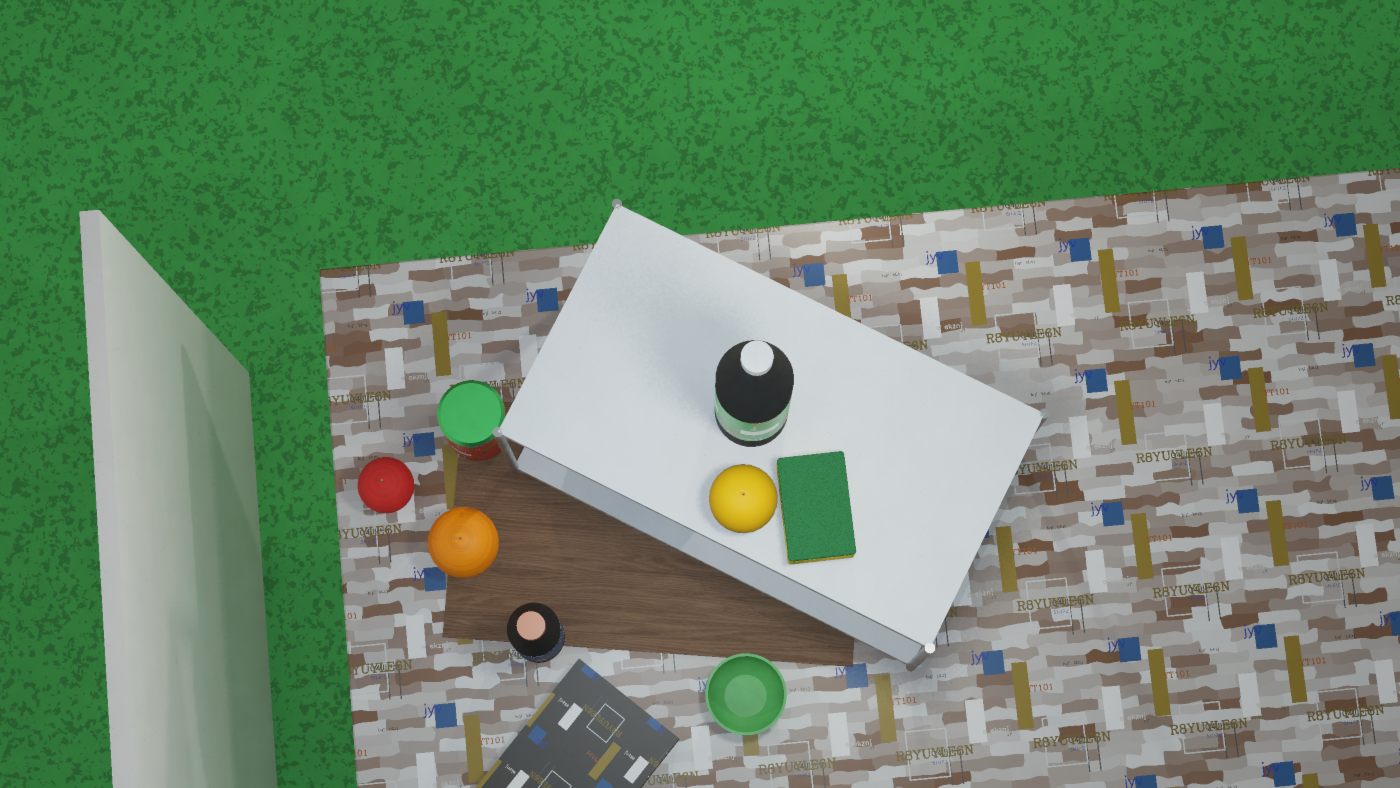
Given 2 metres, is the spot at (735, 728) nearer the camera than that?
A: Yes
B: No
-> B
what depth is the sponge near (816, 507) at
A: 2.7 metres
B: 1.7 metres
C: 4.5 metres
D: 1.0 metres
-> A
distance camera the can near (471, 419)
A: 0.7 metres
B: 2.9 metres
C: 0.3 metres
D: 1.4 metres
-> B
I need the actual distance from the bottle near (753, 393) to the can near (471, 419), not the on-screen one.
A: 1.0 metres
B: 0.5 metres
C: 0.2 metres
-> B
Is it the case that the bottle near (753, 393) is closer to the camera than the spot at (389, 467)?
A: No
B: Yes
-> B
